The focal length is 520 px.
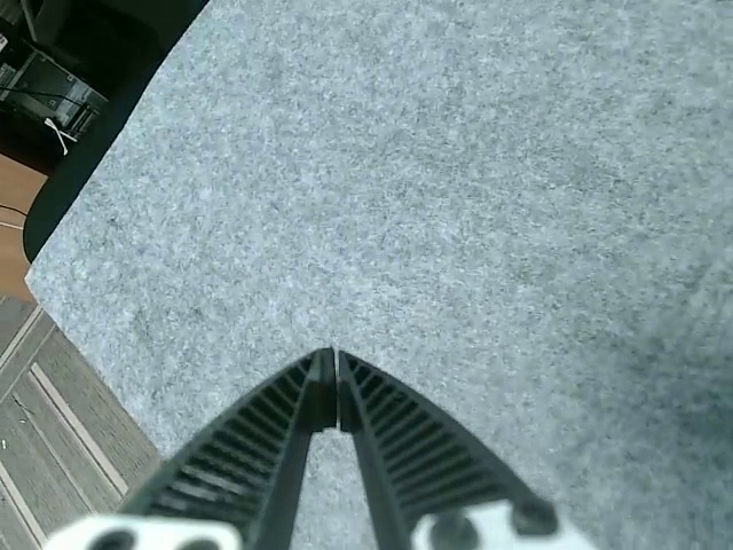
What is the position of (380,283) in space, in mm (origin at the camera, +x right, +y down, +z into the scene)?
(9, 4, 280)

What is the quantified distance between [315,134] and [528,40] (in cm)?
13.2

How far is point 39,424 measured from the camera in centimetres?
119.3

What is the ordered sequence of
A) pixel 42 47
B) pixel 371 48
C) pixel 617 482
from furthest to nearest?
1. pixel 42 47
2. pixel 371 48
3. pixel 617 482

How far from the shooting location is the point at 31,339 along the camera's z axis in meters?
1.277

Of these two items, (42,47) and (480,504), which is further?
(42,47)

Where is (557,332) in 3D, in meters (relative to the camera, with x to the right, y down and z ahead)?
(0.089, 0.026, 0.240)

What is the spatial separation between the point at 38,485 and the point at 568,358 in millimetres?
1302

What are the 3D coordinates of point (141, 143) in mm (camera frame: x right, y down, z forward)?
(-163, -97, 379)

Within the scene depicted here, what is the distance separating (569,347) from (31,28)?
141.2 centimetres

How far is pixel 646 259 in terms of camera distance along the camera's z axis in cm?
23.4

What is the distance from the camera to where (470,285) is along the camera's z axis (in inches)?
10.29

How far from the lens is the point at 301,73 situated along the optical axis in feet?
1.112

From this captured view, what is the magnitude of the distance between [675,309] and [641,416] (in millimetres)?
48

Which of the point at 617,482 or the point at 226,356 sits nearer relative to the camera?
the point at 617,482

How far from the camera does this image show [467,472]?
8.8 cm

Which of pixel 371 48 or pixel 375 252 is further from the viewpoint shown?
pixel 371 48

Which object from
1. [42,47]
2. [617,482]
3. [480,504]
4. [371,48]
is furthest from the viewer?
[42,47]

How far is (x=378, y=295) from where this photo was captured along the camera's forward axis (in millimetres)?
279

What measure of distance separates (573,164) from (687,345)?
0.323 feet

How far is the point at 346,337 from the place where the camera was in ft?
0.917

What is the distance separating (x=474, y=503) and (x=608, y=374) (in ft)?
0.568

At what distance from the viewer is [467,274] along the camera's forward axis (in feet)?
0.863
